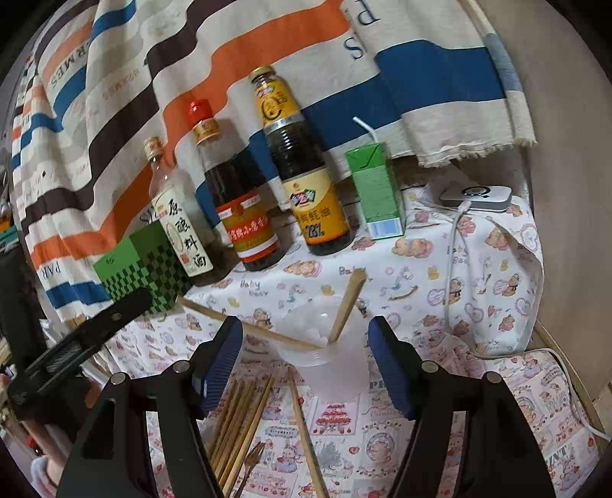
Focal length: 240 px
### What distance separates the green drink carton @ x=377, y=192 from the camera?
9.3 inches

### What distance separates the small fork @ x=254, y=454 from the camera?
7.7 inches

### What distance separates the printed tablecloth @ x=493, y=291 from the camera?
9.6 inches

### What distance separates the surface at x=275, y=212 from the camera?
14.9 inches

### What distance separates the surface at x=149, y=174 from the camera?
14.1 inches

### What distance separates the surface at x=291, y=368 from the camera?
12.8 inches

